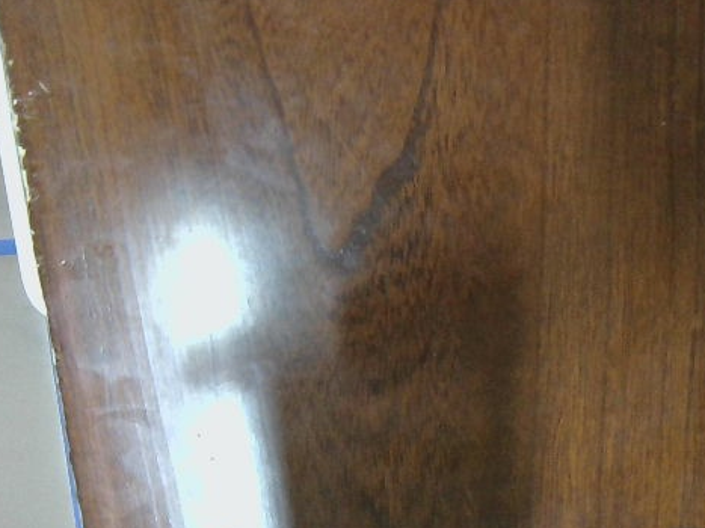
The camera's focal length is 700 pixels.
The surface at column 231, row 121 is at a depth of 23.2 centimetres.
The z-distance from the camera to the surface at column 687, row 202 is 22.8 centimetres.
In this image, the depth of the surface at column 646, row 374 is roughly 23.7 centimetres.
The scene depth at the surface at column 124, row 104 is 23.2 centimetres.
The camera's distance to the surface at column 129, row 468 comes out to 25.1 centimetres.
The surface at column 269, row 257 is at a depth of 23.8 centimetres.
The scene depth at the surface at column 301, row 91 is 22.9 centimetres.
